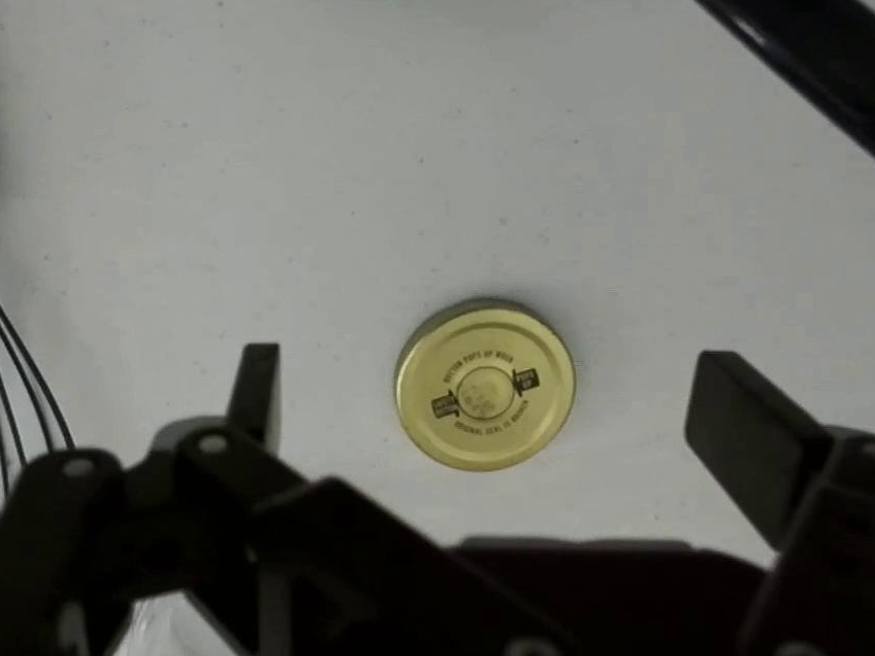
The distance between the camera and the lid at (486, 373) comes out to twenty-seven centimetres.
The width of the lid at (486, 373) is six centimetres.
